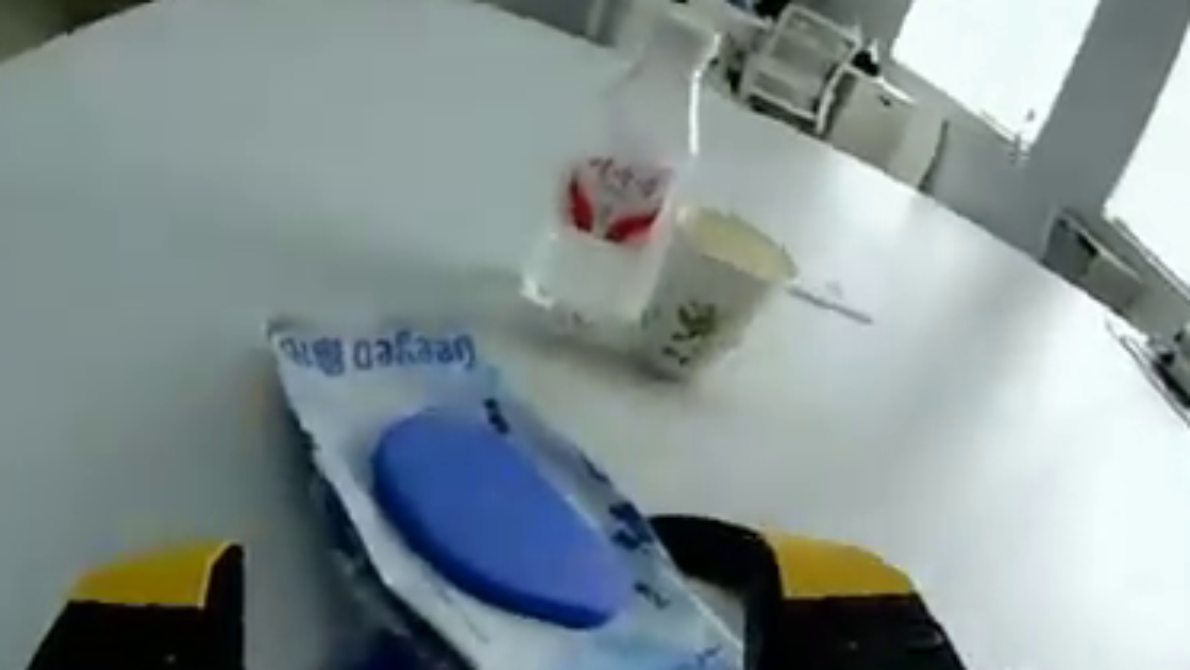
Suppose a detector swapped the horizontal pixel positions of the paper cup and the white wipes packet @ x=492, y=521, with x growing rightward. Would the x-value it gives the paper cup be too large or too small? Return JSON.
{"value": "too small"}

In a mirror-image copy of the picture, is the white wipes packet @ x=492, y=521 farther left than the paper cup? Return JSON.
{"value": "no"}

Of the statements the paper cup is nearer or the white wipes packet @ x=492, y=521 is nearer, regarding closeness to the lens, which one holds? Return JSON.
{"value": "the white wipes packet is nearer"}

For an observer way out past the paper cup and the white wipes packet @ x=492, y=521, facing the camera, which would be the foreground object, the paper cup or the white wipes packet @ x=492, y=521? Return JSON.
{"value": "the paper cup"}

